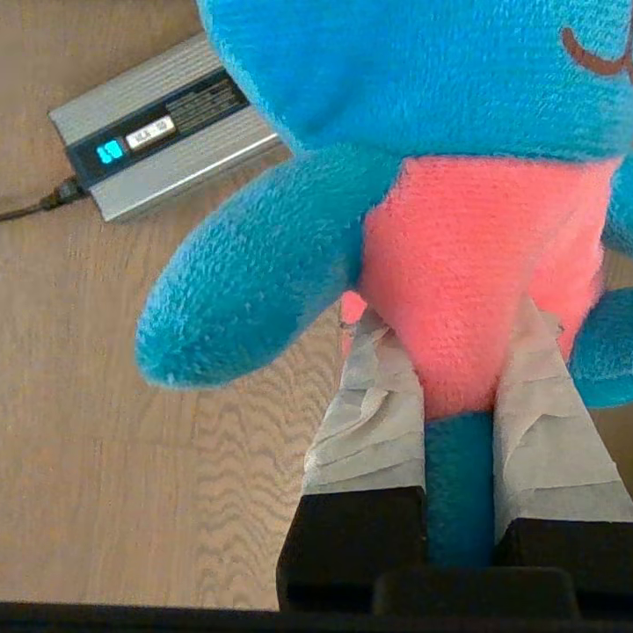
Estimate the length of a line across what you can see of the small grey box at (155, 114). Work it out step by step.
Actual size ~ 10.3 cm
Endpoints: (133, 69), (192, 186)
Size in the image = sqrt((192 - 133)**2 + (186 - 69)**2) = 131 px
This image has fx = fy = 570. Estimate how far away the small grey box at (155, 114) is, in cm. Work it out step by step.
Distance from the camera = focal length * actual size / size in the image = 570 * 10.3 / 131 = 44.8 cm
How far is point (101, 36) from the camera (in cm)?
50.1
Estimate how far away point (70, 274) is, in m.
0.538
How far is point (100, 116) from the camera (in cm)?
46.6
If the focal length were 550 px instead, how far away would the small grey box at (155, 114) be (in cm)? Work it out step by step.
Distance from the camera = focal length * actual size / size in the image = 550 * 10.3 / 131 = 43.2 cm
